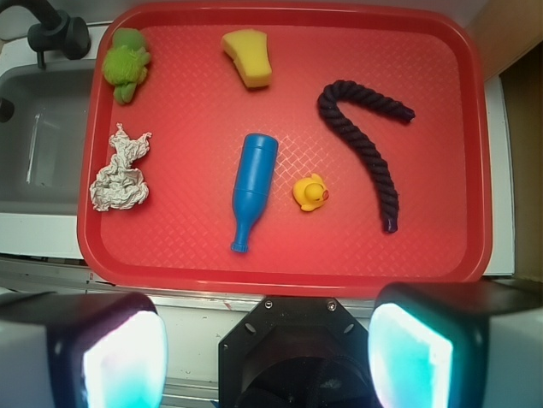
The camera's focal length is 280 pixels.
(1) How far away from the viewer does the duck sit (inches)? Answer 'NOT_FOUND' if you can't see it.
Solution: ~11.0 inches
